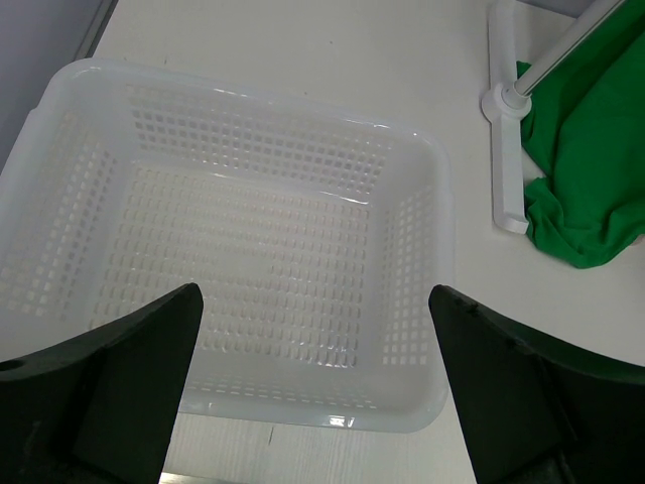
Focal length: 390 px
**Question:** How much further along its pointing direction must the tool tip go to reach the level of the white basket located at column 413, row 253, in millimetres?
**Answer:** ~148 millimetres

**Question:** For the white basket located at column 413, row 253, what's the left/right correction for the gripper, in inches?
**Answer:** 3.3 inches right

